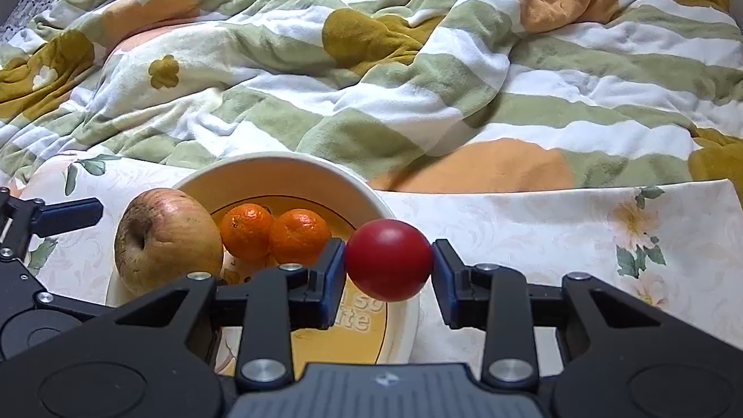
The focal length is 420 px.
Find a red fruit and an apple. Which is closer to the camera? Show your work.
Red fruit: at (390, 259), depth ~ 12.8 cm
Apple: at (168, 239), depth ~ 20.2 cm
Depths: 12.8 < 20.2
Answer: red fruit
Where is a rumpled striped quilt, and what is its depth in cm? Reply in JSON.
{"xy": [379, 39], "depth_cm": 60.2}
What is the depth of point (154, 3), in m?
0.738
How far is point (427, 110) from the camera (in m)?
0.483
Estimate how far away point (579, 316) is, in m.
0.073
